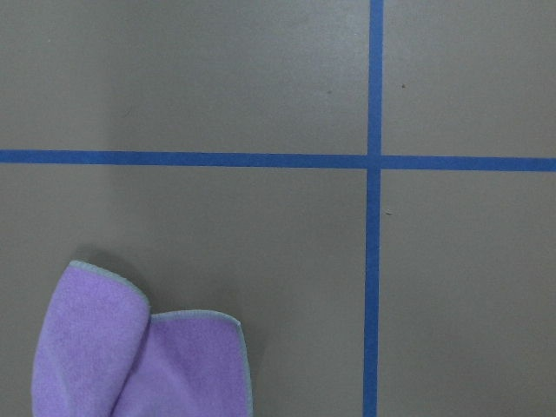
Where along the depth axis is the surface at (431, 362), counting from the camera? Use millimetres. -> 292 millimetres.
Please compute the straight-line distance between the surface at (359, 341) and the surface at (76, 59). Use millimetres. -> 299 millimetres.
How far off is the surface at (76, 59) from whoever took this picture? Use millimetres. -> 304 millimetres.
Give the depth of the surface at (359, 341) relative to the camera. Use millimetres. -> 293 millimetres.
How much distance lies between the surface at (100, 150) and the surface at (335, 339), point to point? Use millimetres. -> 224 millimetres.
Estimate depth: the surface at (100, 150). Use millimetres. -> 302 millimetres.
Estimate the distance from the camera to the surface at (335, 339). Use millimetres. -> 294 millimetres.
